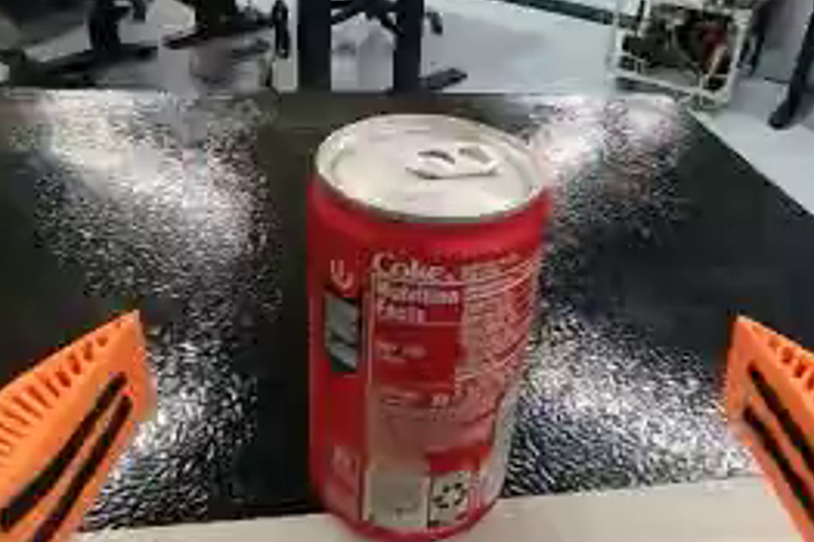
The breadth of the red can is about 5 centimetres.
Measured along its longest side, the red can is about 11 centimetres.
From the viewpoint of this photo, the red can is 17 centimetres away.
